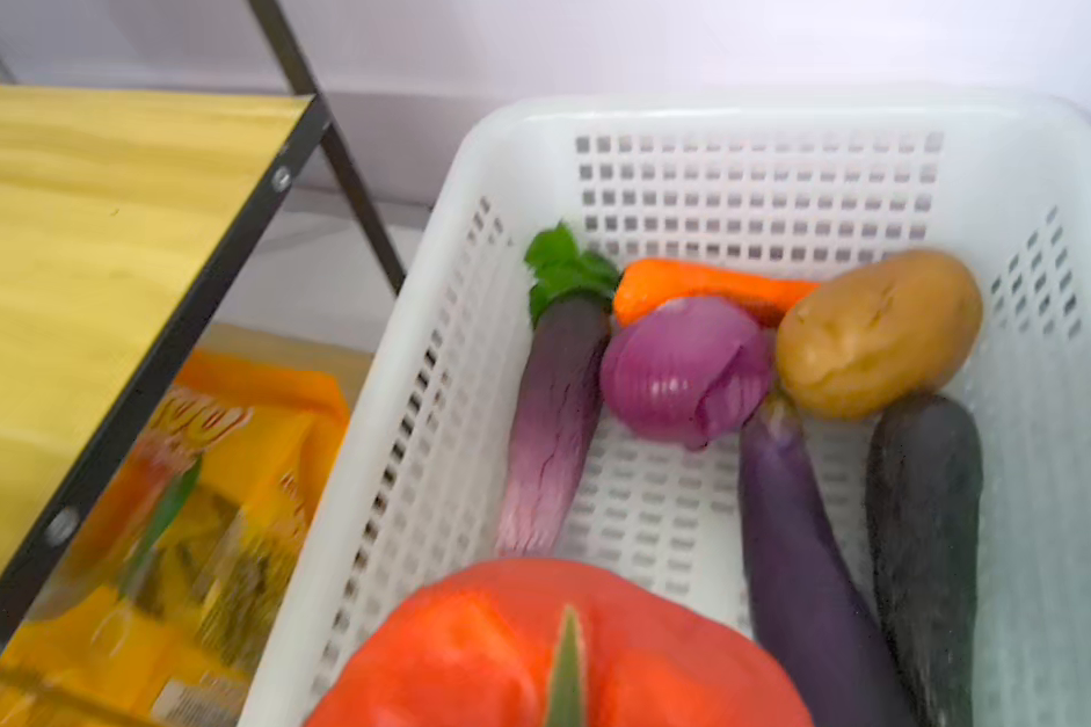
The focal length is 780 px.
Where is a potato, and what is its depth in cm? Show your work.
Pixel: (874, 339)
Endpoints: (778, 373), (981, 297)
Size in the image = √((981 - 778)² + (373 - 297)²) = 217 px
True size ≈ 8.8 cm
Distance from the camera = focal length · true size / size in the image = 780 · 8.8 / 217 = 31.6 cm
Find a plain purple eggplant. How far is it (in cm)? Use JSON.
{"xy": [821, 638], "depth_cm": 27.0}
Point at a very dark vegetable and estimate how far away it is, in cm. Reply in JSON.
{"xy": [921, 474], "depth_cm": 30.1}
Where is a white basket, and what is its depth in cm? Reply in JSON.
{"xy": [790, 184], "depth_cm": 36.4}
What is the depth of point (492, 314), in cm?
37.0
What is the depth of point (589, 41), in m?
0.389
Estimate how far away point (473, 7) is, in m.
0.401
